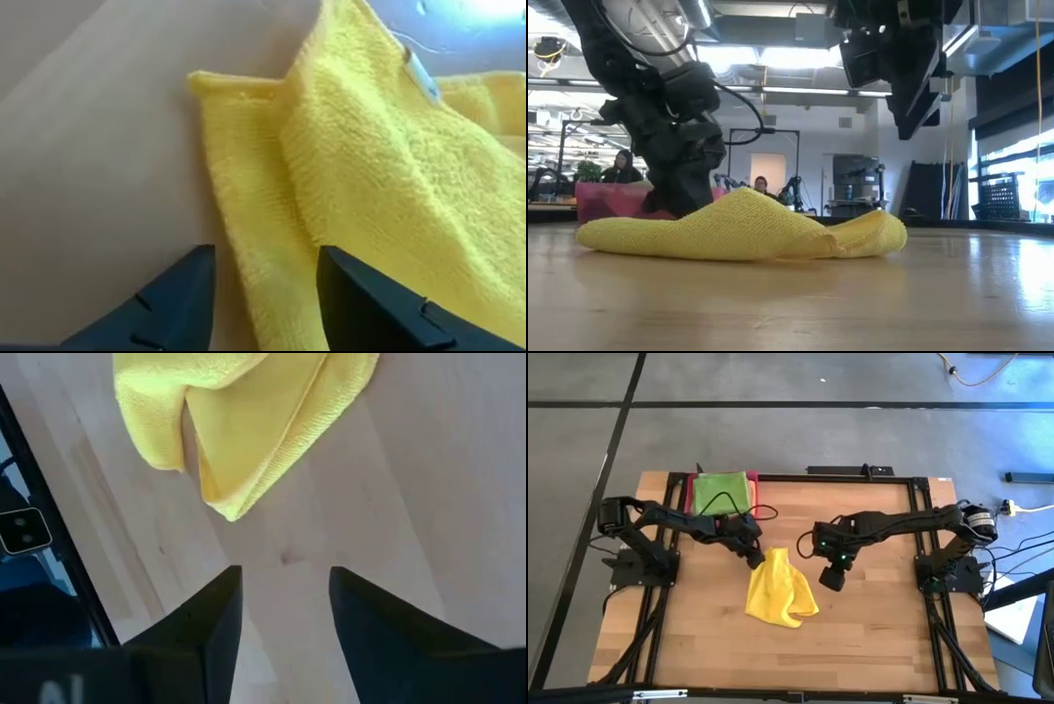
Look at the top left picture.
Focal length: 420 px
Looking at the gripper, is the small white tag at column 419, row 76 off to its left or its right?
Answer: Right.
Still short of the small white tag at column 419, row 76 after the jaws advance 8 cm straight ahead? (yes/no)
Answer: No.
